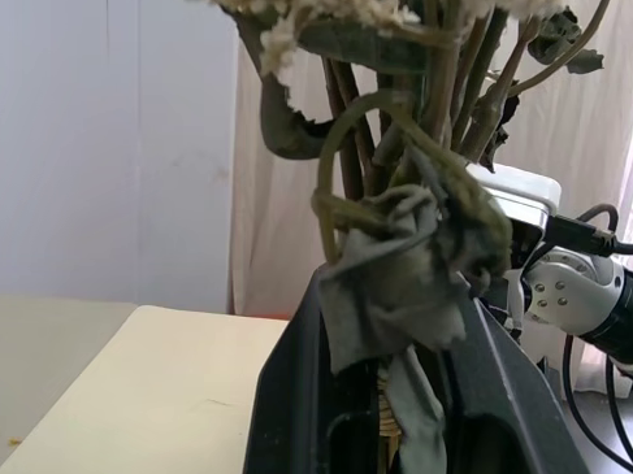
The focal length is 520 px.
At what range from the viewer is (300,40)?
0.225 feet

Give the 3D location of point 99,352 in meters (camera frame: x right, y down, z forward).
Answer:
(-0.246, 0.132, 0.586)

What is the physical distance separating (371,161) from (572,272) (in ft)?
0.905

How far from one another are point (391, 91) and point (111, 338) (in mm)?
620

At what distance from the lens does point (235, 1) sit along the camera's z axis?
0.217ft

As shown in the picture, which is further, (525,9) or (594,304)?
(594,304)

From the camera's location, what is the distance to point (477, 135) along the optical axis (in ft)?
0.278

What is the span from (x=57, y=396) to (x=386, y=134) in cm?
53.2

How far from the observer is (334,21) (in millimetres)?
68

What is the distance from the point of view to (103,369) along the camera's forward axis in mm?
555

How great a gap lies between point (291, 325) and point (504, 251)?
0.106 feet

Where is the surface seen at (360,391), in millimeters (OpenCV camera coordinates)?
(6, 20, 68)

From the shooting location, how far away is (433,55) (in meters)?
0.070

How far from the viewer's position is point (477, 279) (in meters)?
0.068

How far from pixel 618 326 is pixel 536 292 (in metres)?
0.062

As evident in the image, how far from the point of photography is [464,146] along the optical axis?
0.276 ft

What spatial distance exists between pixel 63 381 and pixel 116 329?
4.57 inches

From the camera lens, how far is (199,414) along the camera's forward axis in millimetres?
487

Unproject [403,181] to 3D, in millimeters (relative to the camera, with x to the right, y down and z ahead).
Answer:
(13, -8, 74)

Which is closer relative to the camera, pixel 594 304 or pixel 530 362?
pixel 530 362
